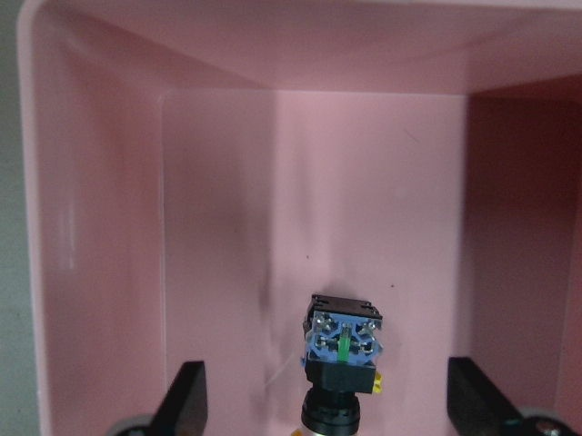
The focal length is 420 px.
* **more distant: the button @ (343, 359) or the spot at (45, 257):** The button @ (343, 359)
